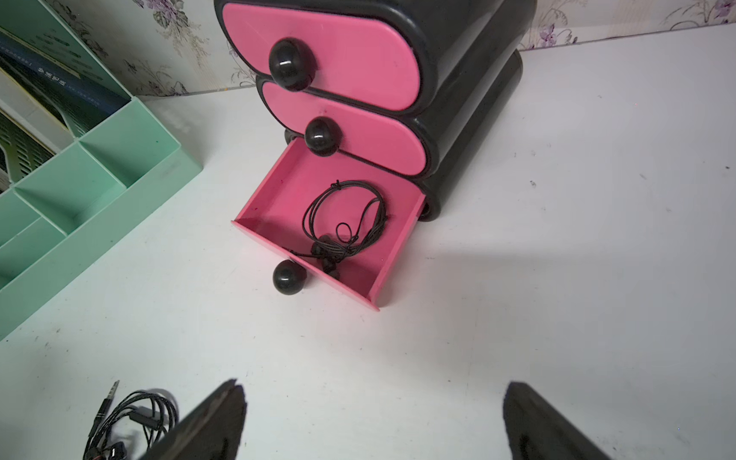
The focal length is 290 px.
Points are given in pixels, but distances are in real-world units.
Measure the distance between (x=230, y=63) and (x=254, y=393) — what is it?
504 mm

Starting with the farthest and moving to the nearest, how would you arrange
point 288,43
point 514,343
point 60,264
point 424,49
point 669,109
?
1. point 60,264
2. point 669,109
3. point 514,343
4. point 288,43
5. point 424,49

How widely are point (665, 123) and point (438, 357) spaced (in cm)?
31.3

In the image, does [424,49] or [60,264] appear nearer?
[424,49]

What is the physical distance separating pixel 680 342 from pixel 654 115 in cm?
22.0

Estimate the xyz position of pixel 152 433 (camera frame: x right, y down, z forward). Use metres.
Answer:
(-0.184, 0.162, 0.243)

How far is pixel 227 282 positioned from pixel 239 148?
0.659ft

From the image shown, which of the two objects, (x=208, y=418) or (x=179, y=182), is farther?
(x=179, y=182)

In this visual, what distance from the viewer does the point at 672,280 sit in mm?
219

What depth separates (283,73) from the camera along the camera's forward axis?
188 mm

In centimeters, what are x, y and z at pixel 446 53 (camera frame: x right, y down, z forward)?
(4.4, -9.2, 16.2)

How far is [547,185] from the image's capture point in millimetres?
282

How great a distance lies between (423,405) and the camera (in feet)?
0.700

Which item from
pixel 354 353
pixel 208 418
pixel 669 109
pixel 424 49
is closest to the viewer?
pixel 208 418

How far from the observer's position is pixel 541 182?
11.20 inches

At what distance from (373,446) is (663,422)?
188 mm

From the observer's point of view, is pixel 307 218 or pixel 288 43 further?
pixel 307 218

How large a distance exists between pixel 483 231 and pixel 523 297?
2.55 inches

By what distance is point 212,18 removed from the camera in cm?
45.9

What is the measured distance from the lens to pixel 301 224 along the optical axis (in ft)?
1.029

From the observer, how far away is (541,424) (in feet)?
0.242

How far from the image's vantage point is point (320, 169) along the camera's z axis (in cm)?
33.9

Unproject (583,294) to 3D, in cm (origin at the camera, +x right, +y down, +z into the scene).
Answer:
(17.0, 4.7, 22.7)
